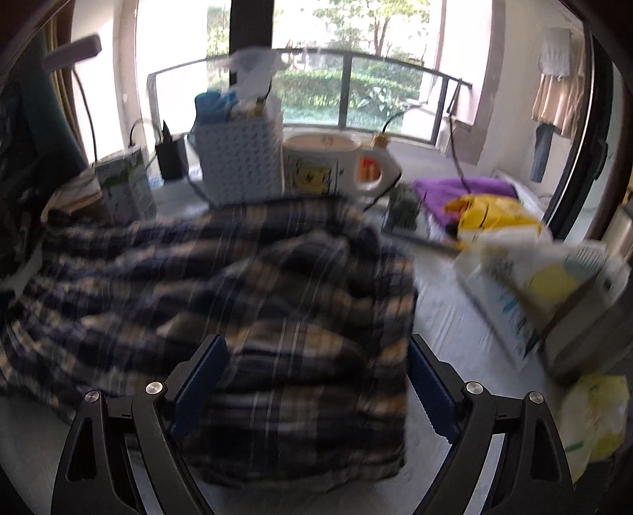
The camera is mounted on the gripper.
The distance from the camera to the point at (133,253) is 17.2 centimetres.
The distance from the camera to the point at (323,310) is 12.6 centimetres.
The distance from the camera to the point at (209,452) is 8.5 centimetres.
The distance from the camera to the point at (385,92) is 140.3 centimetres.
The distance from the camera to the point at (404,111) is 152.0 centimetres.
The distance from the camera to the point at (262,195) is 26.9 centimetres.
